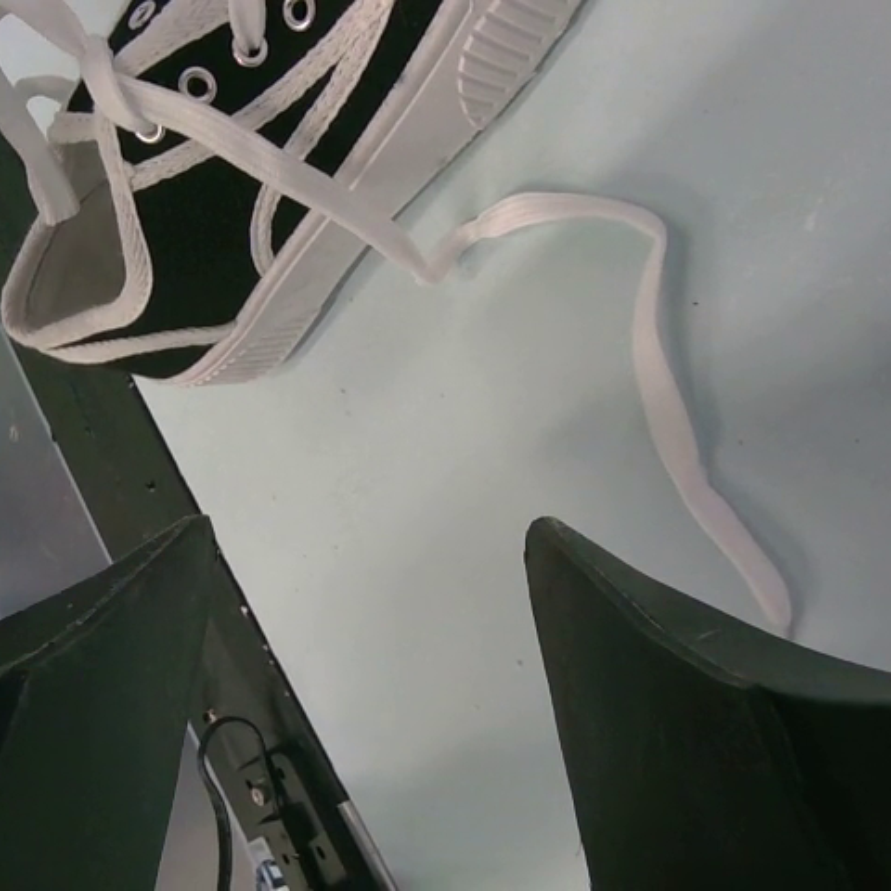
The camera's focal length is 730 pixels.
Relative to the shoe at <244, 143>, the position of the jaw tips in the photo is lower.
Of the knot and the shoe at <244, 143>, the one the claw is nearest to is the shoe.
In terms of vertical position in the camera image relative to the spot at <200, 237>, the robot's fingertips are further down.
